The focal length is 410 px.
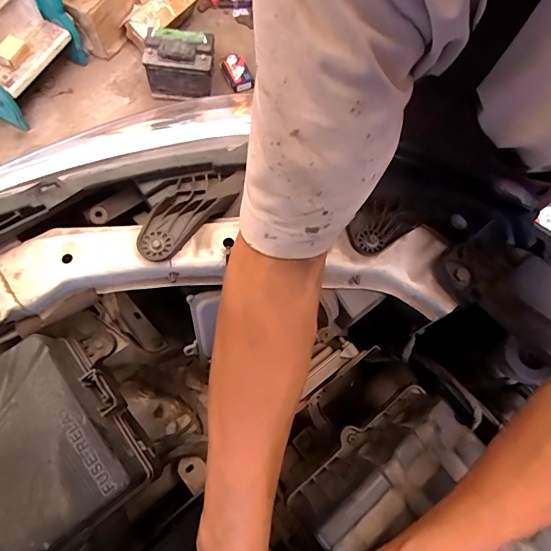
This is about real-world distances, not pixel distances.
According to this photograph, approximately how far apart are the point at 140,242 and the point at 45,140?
5.197 feet

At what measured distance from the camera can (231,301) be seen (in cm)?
28.2

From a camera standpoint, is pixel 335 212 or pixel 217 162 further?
pixel 217 162

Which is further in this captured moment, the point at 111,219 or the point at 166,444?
the point at 166,444

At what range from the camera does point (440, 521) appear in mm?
299

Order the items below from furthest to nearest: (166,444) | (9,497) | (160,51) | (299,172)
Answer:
1. (160,51)
2. (166,444)
3. (9,497)
4. (299,172)

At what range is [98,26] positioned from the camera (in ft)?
5.33

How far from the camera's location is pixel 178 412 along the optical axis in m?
0.60

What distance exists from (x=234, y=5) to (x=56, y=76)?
0.84 metres

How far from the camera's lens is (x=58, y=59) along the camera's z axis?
1609 mm

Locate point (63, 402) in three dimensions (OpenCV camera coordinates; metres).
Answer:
(-0.175, 0.105, 0.338)

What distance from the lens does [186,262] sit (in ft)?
1.16

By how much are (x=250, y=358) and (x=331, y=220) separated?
4.23 inches

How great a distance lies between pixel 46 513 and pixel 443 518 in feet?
0.97

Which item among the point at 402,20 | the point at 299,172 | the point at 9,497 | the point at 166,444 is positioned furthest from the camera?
the point at 166,444

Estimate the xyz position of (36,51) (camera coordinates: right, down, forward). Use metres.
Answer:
(-0.885, -0.826, 1.516)

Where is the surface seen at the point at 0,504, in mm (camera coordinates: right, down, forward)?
(-209, 174, 312)

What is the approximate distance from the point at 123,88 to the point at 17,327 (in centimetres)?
164.5

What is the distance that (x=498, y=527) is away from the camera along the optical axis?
0.28 m

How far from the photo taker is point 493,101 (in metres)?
0.23

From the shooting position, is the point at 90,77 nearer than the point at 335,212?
No

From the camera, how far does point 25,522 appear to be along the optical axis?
0.31m

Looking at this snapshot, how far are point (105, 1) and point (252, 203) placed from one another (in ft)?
5.93
